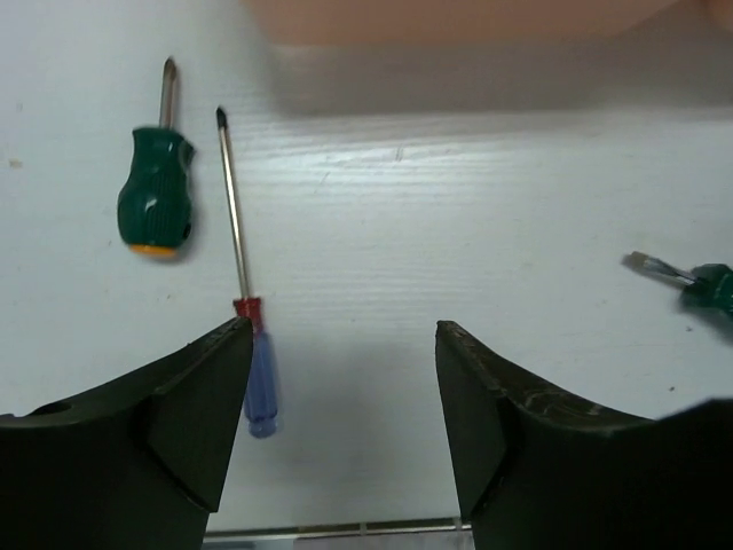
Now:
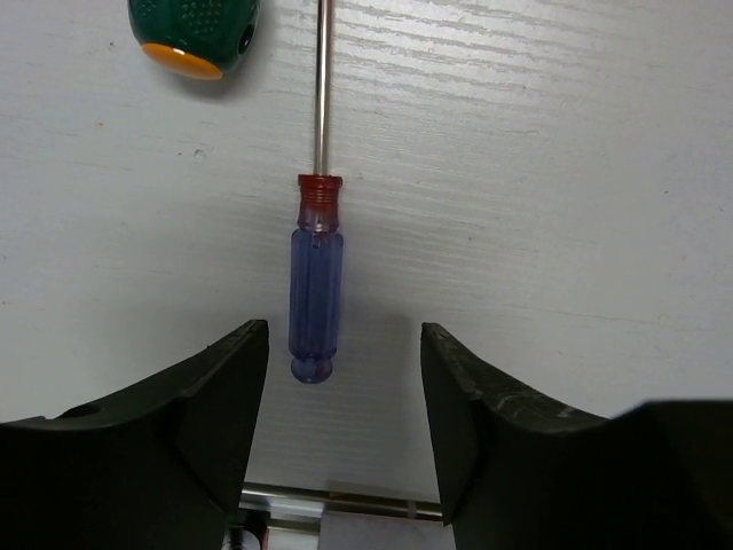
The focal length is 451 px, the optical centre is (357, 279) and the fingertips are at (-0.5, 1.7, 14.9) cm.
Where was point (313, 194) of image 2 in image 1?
[243, 310]
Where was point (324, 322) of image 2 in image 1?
[264, 392]
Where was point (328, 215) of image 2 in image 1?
[256, 323]
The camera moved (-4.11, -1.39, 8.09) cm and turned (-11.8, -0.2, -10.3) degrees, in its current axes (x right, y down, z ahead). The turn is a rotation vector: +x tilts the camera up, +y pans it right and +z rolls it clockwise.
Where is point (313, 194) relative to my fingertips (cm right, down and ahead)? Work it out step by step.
Same point in image 1: (243, 310)
Lens distortion: small
With the camera's turn undone = (243, 310) rotated by (11.8, 0.2, 10.3) degrees = (248, 196)
Disparity in x = 248 - 313 = -65 px
Pixels from centre = 248 - 357 = -109 px
Depth = (focal length * move right - pixels from centre * move ahead) / disparity = (451 * (-4.11) - (-109) * 8.09) / (-65) = (-1853.61 - (-881.81)) / (-65) = -971.8 / (-65) = 15.0 cm
Right of the camera = (x - centre x) * depth / focal length = (313 - 357) * 15.0 / 451 = -1.5 cm
Down from the camera = (y - centre y) * depth / focal length = (194 - 279) * 15.0 / 451 = -2.8 cm
From the fingertips = (right, down, depth) - fingertips = (-1.5, -2.8, 15.0) - (-0.5, 1.7, 14.9) = (-1.0, -4.5, 0.1) cm
Would closing now pinch that exact spot? no
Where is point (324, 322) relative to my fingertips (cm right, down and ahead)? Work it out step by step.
Same point in image 1: (264, 392)
Lens distortion: small
With the camera's turn undone = (264, 392) rotated by (11.8, 0.2, 10.3) degrees = (258, 280)
Disparity in x = 258 - 324 = -66 px
Pixels from centre = 258 - 357 = -99 px
Depth = (focal length * move right - pixels from centre * move ahead) / disparity = (451 * (-4.11) - (-99) * 8.09) / (-66) = (-1853.61 - (-800.91)) / (-66) = -1052.7 / (-66) = 16.0 cm
Right of the camera = (x - centre x) * depth / focal length = (324 - 357) * 16.0 / 451 = -1.2 cm
Down from the camera = (y - centre y) * depth / focal length = (322 - 279) * 16.0 / 451 = 1.5 cm
From the fingertips = (right, down, depth) - fingertips = (-1.2, 1.5, 16.0) - (-0.5, 1.7, 14.9) = (-0.7, -0.2, 1.1) cm
Would closing now pinch that exact spot? maybe
